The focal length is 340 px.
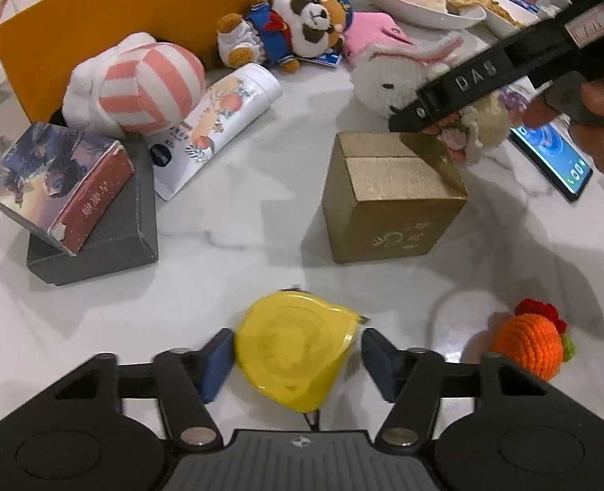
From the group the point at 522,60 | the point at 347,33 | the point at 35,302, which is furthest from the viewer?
the point at 347,33

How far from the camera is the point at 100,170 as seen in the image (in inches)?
5.25

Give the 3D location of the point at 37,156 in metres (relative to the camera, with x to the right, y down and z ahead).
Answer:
(-0.140, -0.048, 0.138)

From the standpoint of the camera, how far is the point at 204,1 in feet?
0.688

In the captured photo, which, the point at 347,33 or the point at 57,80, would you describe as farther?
the point at 347,33

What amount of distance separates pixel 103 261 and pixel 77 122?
3.71 inches

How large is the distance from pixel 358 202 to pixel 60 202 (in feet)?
0.419

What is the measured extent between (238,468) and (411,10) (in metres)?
0.412

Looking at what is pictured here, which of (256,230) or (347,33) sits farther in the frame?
(347,33)

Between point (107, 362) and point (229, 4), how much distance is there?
0.889 ft

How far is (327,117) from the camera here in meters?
0.238

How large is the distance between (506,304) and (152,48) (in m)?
0.243

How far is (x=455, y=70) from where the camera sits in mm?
120

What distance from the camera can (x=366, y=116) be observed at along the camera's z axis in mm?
242

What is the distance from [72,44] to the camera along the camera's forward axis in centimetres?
17.1

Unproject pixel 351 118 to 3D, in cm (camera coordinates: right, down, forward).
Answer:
(3.6, -9.3, 23.9)

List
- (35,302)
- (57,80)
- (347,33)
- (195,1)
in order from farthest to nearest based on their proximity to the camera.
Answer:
(347,33) → (195,1) → (57,80) → (35,302)

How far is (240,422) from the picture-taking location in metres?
0.143

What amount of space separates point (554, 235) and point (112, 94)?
0.989 ft

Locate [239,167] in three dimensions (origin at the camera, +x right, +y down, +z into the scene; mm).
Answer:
(-39, -49, 211)

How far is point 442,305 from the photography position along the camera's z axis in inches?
6.89

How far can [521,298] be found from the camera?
179mm

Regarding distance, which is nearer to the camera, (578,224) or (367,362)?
(367,362)
